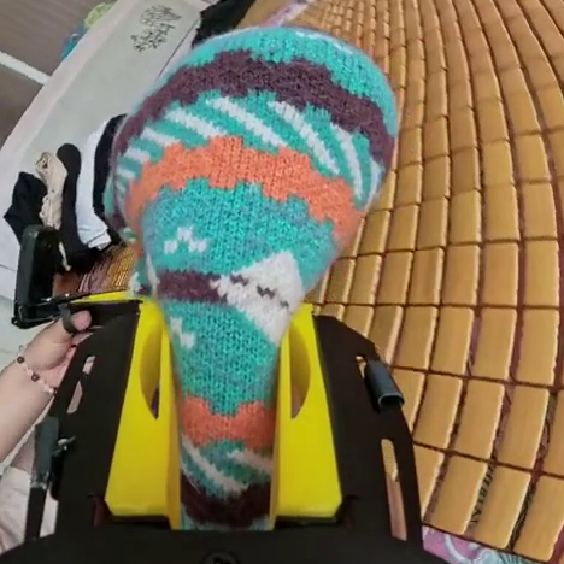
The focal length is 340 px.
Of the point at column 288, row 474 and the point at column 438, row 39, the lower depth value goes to the point at column 288, row 474.
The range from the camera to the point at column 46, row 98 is 1.111m.
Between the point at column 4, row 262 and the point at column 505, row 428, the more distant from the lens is the point at column 4, row 262.
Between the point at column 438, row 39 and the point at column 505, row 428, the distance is 0.468m.
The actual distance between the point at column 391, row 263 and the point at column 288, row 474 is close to 0.287m.
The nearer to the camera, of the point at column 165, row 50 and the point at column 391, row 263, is the point at column 391, row 263.
